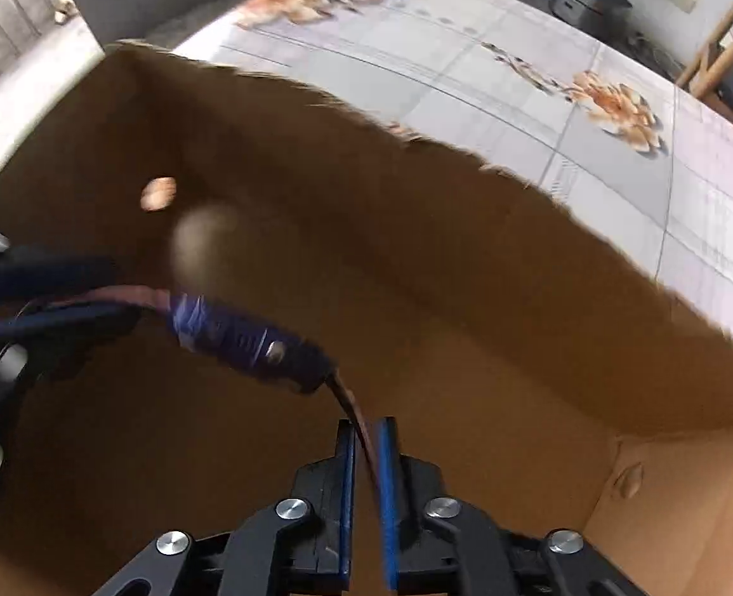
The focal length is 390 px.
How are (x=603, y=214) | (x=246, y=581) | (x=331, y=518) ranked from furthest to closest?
1. (x=603, y=214)
2. (x=331, y=518)
3. (x=246, y=581)

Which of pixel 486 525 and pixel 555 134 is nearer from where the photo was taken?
pixel 486 525

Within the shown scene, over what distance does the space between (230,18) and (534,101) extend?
25.5 centimetres

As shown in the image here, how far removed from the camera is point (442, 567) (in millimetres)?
59

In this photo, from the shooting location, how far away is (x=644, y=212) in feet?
0.660

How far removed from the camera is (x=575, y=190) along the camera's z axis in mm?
203

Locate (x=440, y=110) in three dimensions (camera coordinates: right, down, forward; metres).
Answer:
(0.045, -0.117, 0.219)

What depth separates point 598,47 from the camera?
0.876ft

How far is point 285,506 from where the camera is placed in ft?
0.241

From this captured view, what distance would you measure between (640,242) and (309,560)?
0.238 metres

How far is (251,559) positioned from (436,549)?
36 mm

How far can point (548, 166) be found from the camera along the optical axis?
0.209 m

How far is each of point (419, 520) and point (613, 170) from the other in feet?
0.801

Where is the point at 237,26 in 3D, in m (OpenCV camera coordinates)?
(-0.106, -0.229, 0.254)

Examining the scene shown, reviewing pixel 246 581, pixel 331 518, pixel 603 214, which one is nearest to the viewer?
pixel 246 581

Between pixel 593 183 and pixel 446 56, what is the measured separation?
0.134m

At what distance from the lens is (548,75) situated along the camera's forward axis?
239 millimetres

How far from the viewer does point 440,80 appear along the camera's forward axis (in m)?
0.228

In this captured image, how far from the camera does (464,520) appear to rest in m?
0.068

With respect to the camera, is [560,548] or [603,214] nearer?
[560,548]

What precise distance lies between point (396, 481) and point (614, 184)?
22.8cm

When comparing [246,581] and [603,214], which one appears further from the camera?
[603,214]

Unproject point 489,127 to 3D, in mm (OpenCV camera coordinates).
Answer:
(74, -106, 216)
